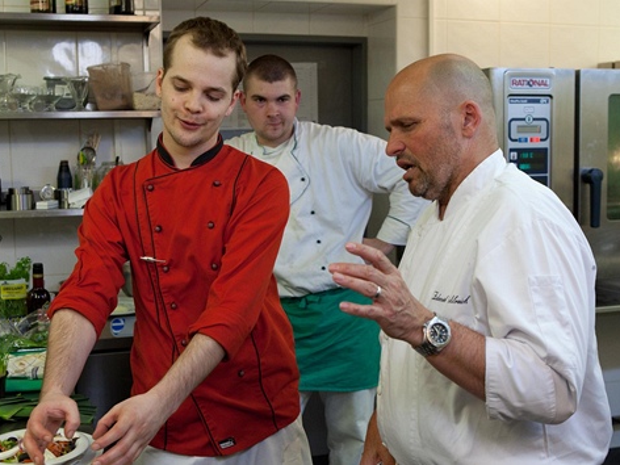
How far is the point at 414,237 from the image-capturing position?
1.96 meters

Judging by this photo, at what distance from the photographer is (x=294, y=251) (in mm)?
3238

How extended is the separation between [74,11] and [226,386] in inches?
81.1

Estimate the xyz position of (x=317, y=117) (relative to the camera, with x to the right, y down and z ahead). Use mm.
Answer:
(36, -578, 4258)

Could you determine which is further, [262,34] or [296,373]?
[262,34]

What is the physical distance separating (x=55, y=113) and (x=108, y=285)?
64.3 inches

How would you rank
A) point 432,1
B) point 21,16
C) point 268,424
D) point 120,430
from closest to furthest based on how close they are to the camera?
point 120,430 < point 268,424 < point 21,16 < point 432,1

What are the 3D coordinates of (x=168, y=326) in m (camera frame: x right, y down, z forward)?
(-0.31, 0.21, 1.88)

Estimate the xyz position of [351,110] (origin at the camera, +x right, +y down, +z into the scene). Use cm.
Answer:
(21, -62, 431)

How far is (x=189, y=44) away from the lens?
1831 mm

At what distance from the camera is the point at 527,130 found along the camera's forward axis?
3.57 m

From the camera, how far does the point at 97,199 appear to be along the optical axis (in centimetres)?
195

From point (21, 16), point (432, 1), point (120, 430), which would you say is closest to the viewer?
point (120, 430)

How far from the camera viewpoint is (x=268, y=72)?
3169 mm

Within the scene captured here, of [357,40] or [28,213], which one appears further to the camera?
[357,40]

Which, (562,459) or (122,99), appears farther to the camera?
(122,99)

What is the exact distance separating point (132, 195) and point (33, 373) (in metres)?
0.67

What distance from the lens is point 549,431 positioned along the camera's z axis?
1583 mm

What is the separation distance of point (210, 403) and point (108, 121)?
2.05m

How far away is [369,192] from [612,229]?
116cm

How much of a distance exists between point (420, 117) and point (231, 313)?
0.55 meters

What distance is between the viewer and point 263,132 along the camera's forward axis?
128 inches

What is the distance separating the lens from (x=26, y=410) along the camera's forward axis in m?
2.09
